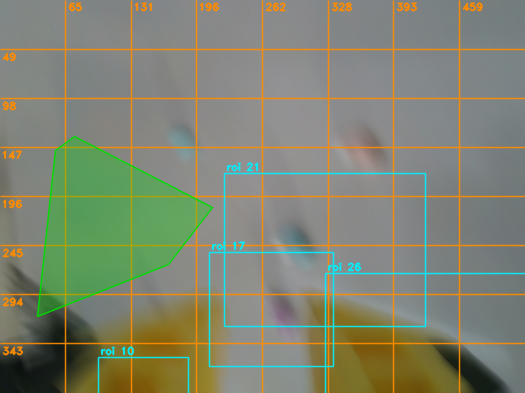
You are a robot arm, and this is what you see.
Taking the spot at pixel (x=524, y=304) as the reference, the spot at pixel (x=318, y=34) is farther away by 1.8 inches.
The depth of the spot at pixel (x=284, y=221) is 9.6 inches.
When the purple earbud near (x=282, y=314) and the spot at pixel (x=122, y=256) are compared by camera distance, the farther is the spot at pixel (x=122, y=256).
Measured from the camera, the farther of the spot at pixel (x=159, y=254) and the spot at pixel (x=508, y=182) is the spot at pixel (x=159, y=254).
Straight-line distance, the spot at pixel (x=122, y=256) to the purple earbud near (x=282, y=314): 9.3 inches.
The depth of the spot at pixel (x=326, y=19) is 8.0 inches.
